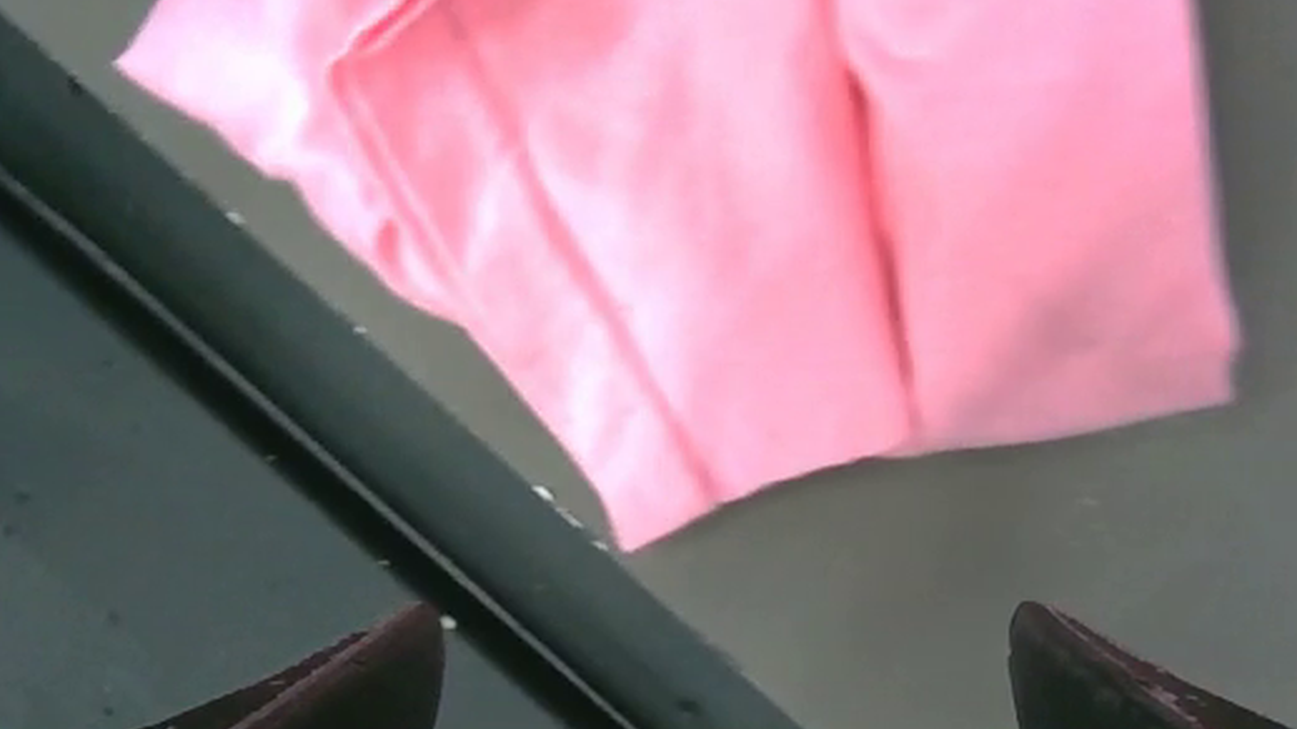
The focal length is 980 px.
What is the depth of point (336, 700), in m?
0.107
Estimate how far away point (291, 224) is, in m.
0.219
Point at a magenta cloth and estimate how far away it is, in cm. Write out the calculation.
Location: (789, 179)
Edges: (316, 214), (1213, 214)
Size in the image = 1213 - 316 = 897 px
True size ~ 17.0 cm
Depth = focal length * true size / size in the image = 980 * 17.0 / 897 = 18.6 cm
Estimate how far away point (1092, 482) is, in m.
0.205
